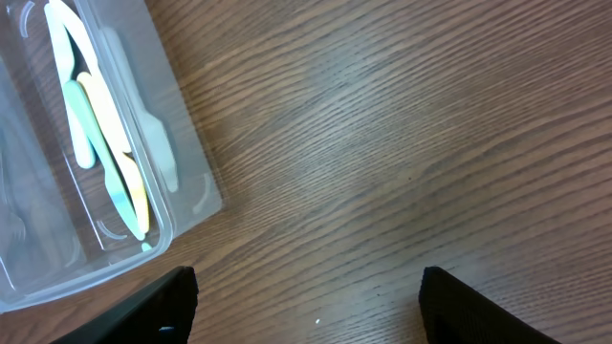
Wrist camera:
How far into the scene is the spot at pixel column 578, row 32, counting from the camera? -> 218 mm.
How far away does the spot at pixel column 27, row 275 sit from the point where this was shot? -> 373 mm.
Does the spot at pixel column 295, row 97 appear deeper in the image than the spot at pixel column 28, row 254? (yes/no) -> No.
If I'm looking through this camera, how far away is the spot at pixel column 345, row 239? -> 273 mm.
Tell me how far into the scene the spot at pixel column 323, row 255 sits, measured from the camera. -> 280 mm.
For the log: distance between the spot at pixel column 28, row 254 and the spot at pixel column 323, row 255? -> 361 mm.
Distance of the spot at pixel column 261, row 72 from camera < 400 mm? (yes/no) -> Yes.
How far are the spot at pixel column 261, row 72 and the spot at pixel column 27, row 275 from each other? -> 379 mm.
